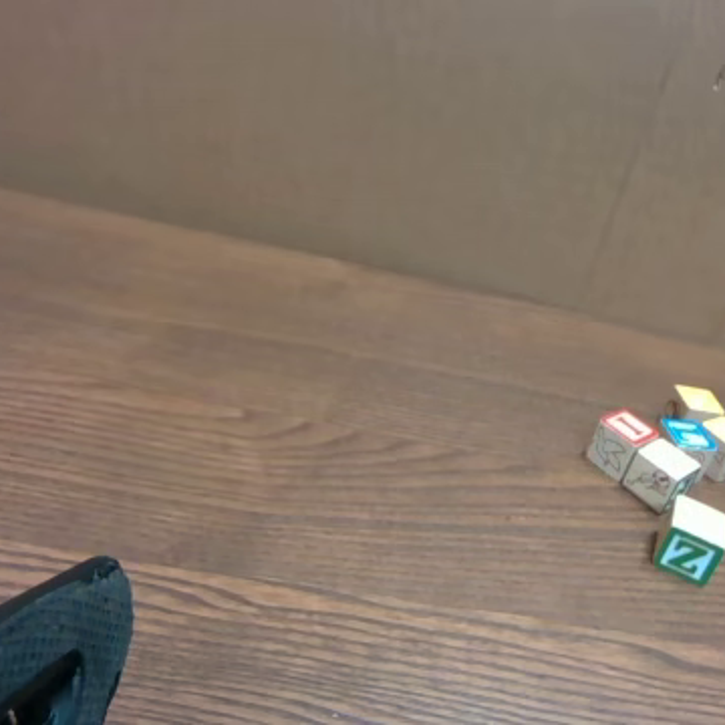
Would the NumPy slice img[:, img.shape[1] // 2:] include the pale block at (659, 476)?
1) no
2) yes
=> 2) yes
From the camera's view, which side of the gripper is the pale block at (659, 476) on, left or right?
1) right
2) left
=> 1) right
